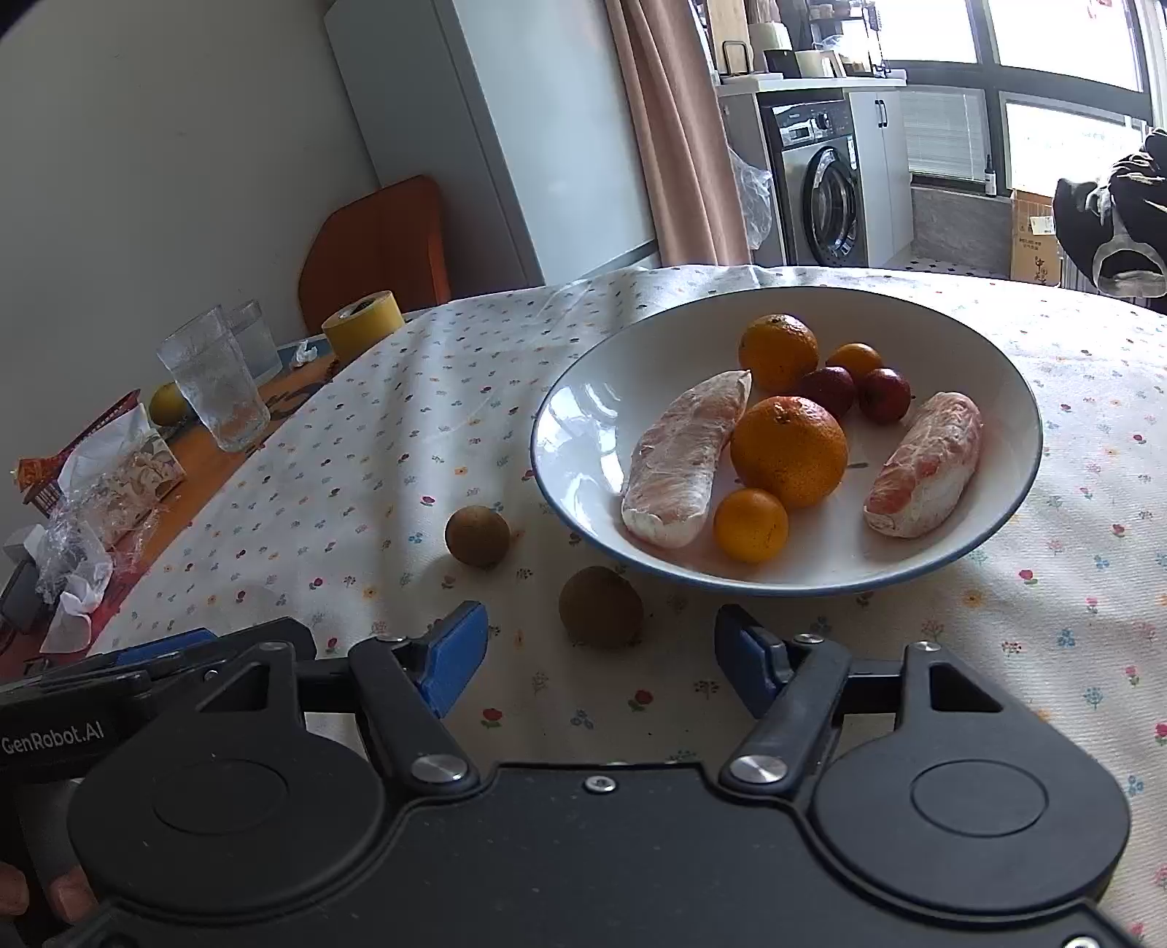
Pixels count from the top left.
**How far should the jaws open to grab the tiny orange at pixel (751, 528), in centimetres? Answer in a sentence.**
The width of the tiny orange at pixel (751, 528) is 2.5 centimetres.

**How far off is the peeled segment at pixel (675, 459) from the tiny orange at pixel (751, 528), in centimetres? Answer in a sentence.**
Measured point to point, the tiny orange at pixel (751, 528) and the peeled segment at pixel (675, 459) are 4.3 centimetres apart.

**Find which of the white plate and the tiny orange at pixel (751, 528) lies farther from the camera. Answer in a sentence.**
In this photo, of the white plate and the tiny orange at pixel (751, 528), the more distant one is the white plate.

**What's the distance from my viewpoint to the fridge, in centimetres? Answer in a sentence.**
The estimated depth of the fridge from the camera is 77.2 centimetres.

